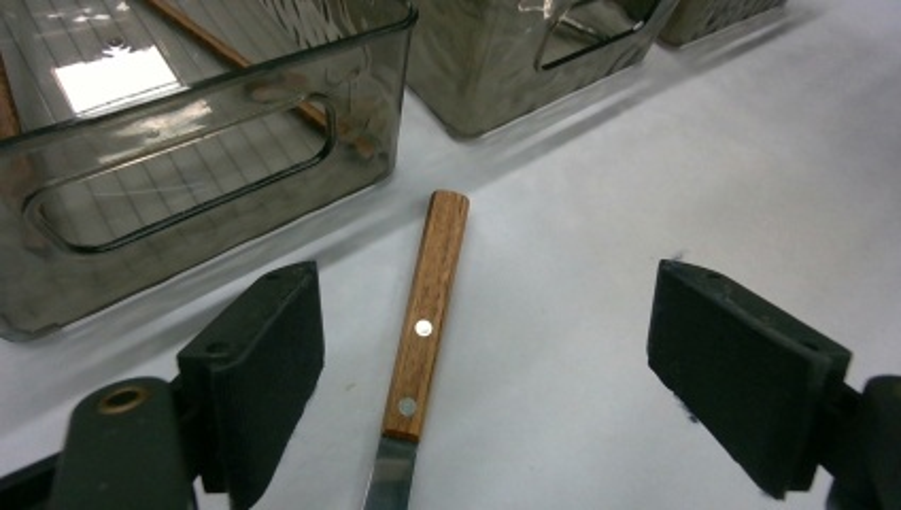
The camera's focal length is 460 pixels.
[request] Compute the real length of the handle seen at [449, 207]. In inches, please. Roughly is fine.
[reply] Roughly 4 in
[request] So how far away from us is the blade seen at [396, 457] in this picture (inches)? Roughly is fine.
[reply] Roughly 6 in
[request] What distance is there between the handle seen at [449, 207] and the blade seen at [396, 457] (inches)? Roughly is fine.
[reply] Roughly 4 in
